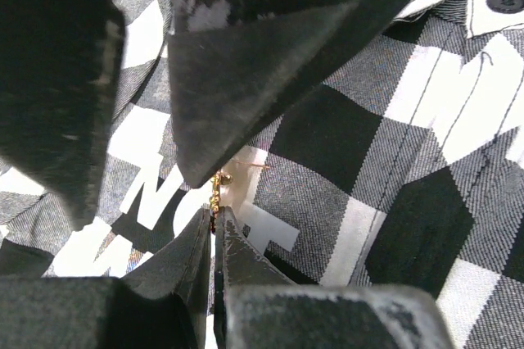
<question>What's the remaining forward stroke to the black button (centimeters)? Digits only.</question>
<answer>5.0</answer>
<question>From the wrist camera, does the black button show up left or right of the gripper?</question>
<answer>right</answer>
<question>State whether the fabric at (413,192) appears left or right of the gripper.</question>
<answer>right</answer>
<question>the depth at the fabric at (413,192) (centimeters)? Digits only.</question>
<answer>12.4</answer>
